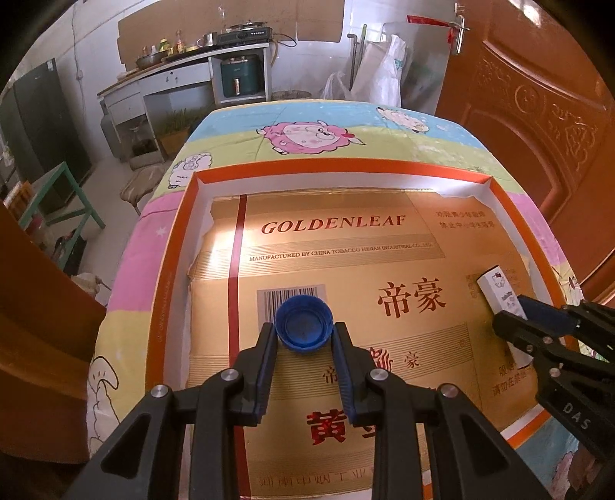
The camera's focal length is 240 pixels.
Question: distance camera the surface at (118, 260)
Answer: Its depth is about 939 millimeters.

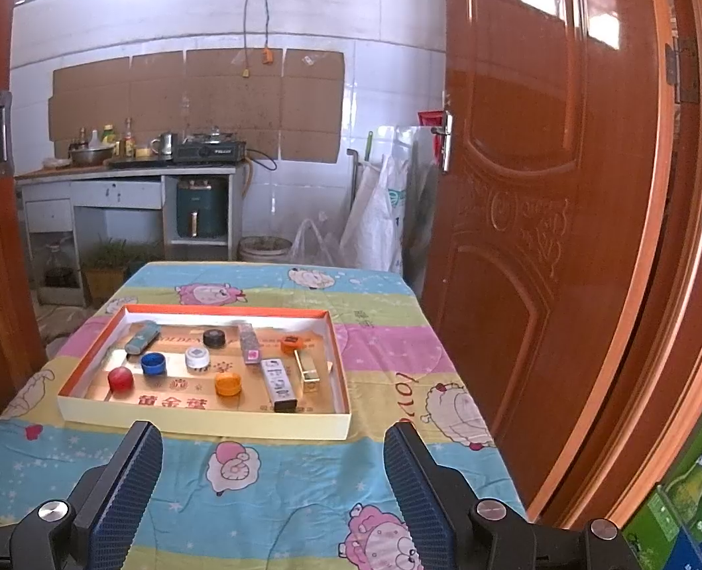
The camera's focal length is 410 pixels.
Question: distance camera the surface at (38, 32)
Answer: Its depth is about 1677 millimeters.

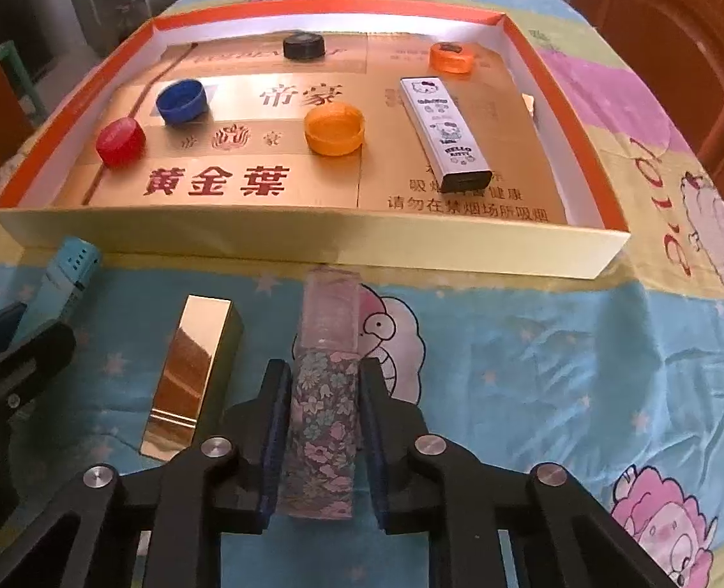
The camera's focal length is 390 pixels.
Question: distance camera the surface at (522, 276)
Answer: Its depth is about 156 millimeters.

